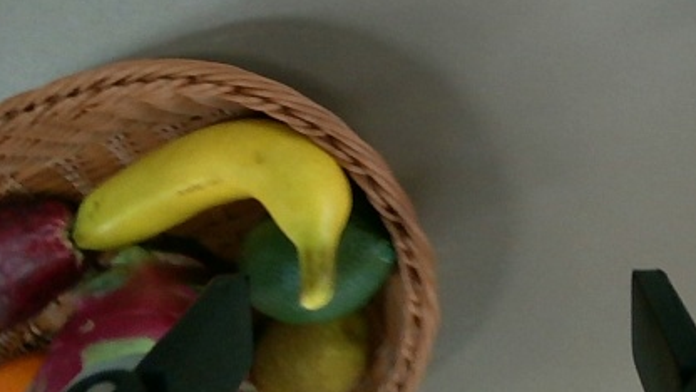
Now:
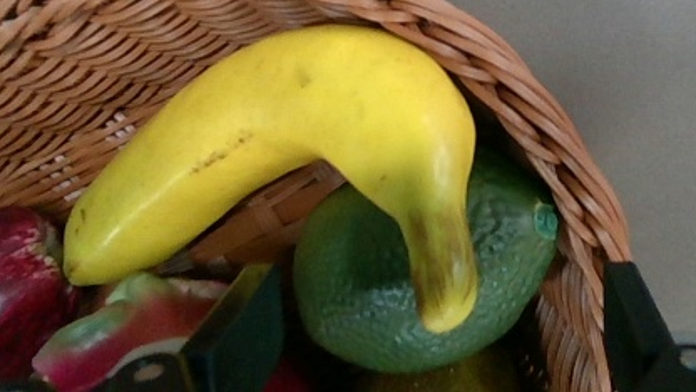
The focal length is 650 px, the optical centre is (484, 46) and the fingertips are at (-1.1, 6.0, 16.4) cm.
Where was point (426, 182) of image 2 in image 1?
[315, 233]
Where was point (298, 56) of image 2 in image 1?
[257, 142]
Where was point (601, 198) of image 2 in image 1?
[418, 243]
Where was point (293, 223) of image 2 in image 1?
[238, 220]
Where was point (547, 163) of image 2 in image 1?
[390, 221]
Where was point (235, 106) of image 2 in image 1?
[213, 162]
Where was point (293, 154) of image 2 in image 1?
[244, 195]
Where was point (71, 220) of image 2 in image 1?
[84, 205]
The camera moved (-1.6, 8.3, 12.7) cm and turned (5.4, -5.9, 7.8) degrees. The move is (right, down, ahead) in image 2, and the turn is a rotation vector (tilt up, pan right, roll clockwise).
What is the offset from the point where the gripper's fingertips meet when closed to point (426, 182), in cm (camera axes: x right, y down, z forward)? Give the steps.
In image 1: (315, 233)
Lens distortion: small
Without the rotation = (315, 233) rotated by (-5.4, 5.9, -7.8) degrees = (412, 314)
Parallax in y = 314 - 182 = 132 px
Pixels from centre = 314 - 46 = 268 px
Depth = (focal length * move down - pixels from centre * move ahead) / parallax = (650 * 8.3 - 268 * 12.7) / 132 = (5395 - 3403.6) / 132 = 1991.4 / 132 = 15.1 cm
Right of the camera = (x - centre x) * depth / focal length = (426 - 484) * 15.1 / 650 = -1.3 cm
Down from the camera = (y - centre y) * depth / focal length = (182 - 46) * 15.1 / 650 = 3.2 cm
Offset = (right, down, depth) - fingertips = (-1.3, 3.2, 15.1) - (-1.1, 6.0, 16.4) = (-0.2, -2.8, -1.3) cm
Would the fingertips close on that exact spot? no
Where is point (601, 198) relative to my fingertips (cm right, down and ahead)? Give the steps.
In image 1: (418, 243)
Lens distortion: small
Without the rotation = (418, 243) rotated by (-5.4, 5.9, -7.8) degrees = (516, 314)
Parallax in y = 314 - 198 = 116 px
Pixels from centre = 314 - 46 = 268 px
Depth = (focal length * move down - pixels from centre * move ahead) / parallax = (650 * 8.3 - 268 * 12.7) / 116 = (5395 - 3403.6) / 116 = 1991.4 / 116 = 17.2 cm
Right of the camera = (x - centre x) * depth / focal length = (601 - 484) * 17.2 / 650 = 3.1 cm
Down from the camera = (y - centre y) * depth / focal length = (198 - 46) * 17.2 / 650 = 4.0 cm
Offset = (right, down, depth) - fingertips = (3.1, 4.0, 17.2) - (-1.1, 6.0, 16.4) = (4.2, -2.0, 0.8) cm
Would the fingertips close on that exact spot? maybe
